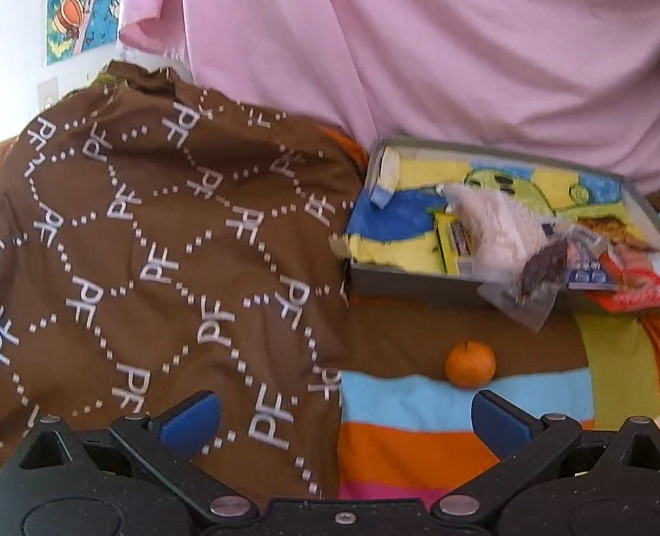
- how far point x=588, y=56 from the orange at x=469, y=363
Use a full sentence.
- Measured in 3D, the distance from point x=588, y=56 to the orange at x=469, y=363 is 46.2 centimeters.
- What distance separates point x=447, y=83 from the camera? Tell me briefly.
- The range from the camera to point x=447, y=83 is 43.4 centimeters.
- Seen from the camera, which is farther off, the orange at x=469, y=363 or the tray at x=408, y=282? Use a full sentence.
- Checking the orange at x=469, y=363 against the tray at x=408, y=282, the farther from the camera turns out to be the tray.
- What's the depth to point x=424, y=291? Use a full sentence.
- In this image, the depth of point x=424, y=291 is roughly 31.2 centimeters.
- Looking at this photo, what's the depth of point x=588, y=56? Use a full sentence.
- Seen from the camera, point x=588, y=56 lies at a depth of 38.9 centimeters.
